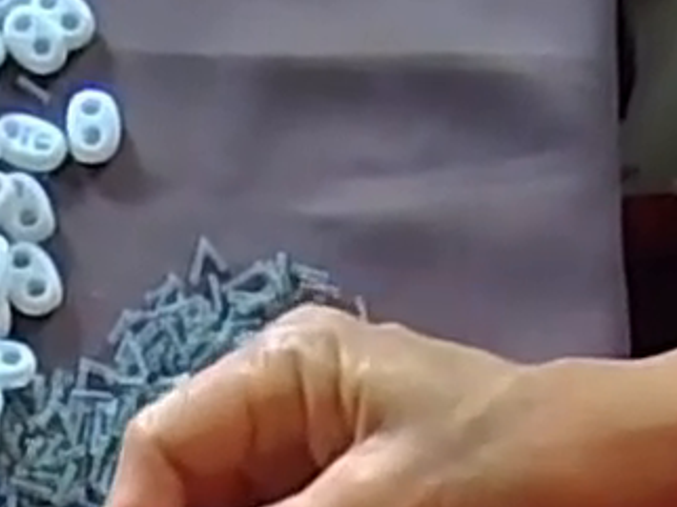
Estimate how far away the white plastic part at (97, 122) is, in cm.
43.9
